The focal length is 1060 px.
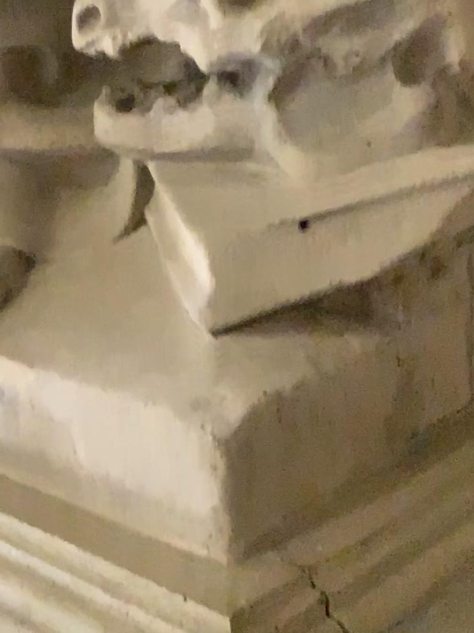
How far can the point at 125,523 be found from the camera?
3.27 feet

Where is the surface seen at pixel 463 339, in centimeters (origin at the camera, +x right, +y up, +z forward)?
(25, -2, 119)

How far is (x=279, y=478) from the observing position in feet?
3.15

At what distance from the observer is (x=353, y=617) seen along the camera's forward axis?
0.92 m

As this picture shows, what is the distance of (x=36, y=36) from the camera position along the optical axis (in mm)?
1188

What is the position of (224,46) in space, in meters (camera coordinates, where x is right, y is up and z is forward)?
(-0.01, 0.25, 0.96)

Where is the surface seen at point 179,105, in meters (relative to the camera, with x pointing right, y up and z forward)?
(-0.06, 0.22, 1.10)

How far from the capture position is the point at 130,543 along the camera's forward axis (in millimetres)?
961

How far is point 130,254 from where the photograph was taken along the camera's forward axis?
1.15m

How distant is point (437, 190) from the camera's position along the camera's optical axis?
39.0 inches

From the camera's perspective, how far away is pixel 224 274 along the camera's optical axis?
0.96m

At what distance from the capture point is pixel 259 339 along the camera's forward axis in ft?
3.23
